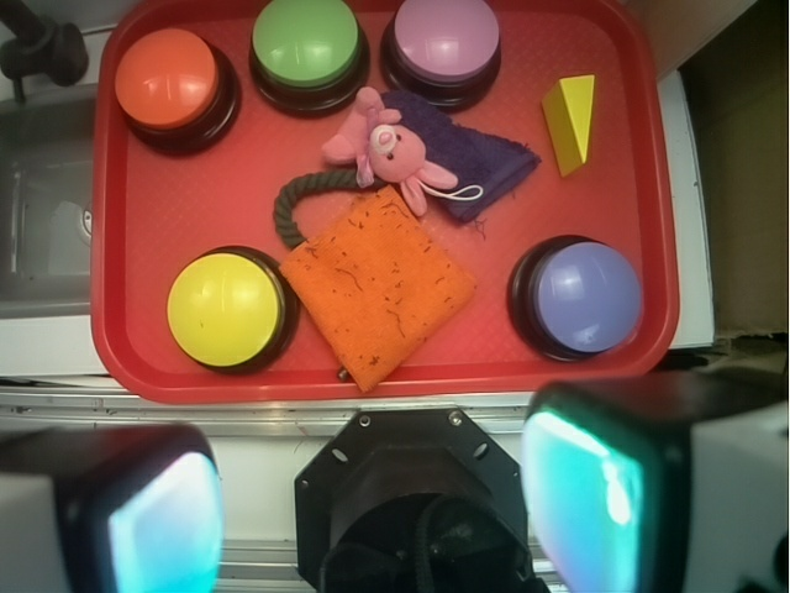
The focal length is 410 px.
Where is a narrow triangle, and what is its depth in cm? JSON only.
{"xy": [575, 117], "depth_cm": 26.5}
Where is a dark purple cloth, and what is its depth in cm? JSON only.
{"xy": [475, 161], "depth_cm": 27.2}
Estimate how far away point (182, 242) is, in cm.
28.6
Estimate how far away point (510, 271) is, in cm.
29.1
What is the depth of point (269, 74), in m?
0.267
